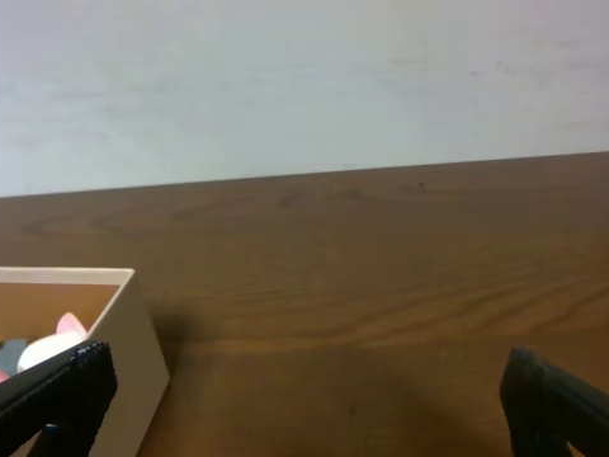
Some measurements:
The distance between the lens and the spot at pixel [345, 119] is 582 millimeters.
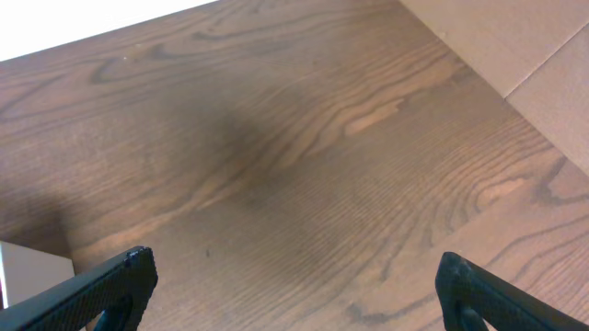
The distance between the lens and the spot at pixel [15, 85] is 419 millimeters.
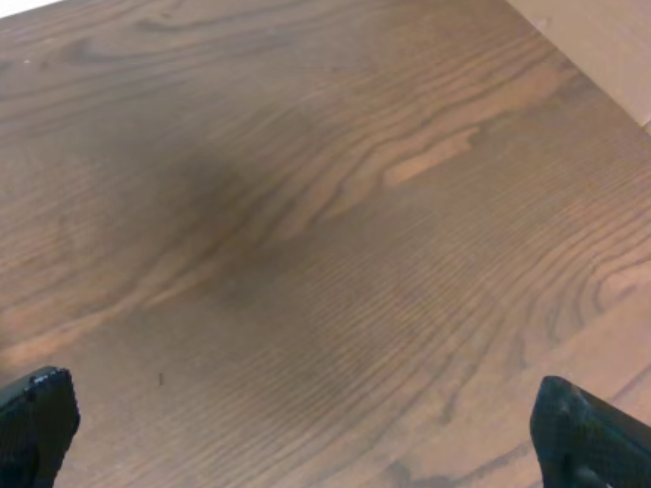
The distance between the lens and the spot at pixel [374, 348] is 365 millimeters.
